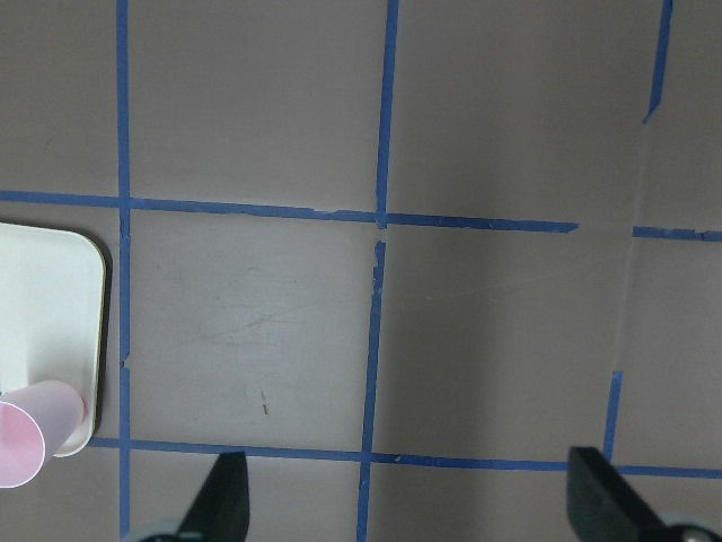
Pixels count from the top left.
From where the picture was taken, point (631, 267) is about 49.9 cm away.
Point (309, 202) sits 48.9 cm from the camera.
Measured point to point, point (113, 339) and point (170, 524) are 20.1 cm apart.
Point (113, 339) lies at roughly 50.7 cm from the camera.
